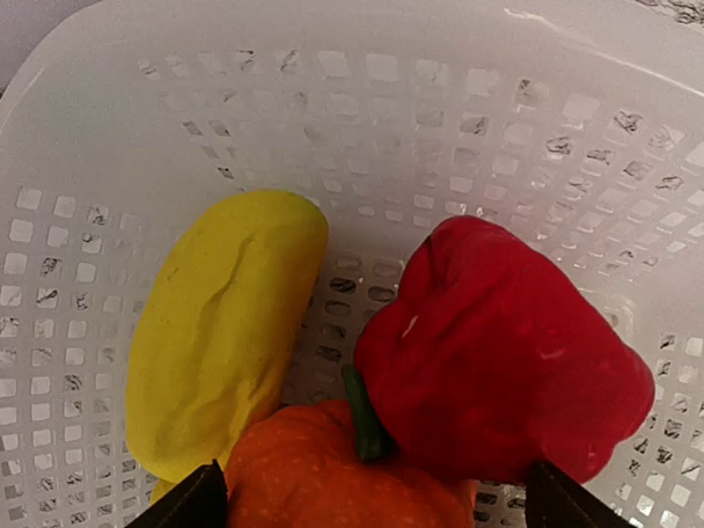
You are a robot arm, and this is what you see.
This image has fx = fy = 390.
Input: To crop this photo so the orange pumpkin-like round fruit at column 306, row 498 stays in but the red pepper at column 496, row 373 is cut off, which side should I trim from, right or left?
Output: right
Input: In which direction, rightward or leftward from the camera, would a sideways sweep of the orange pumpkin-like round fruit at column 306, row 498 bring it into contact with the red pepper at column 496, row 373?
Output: rightward
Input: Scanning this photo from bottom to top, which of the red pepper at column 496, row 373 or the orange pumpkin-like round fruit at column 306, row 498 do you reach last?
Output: the red pepper
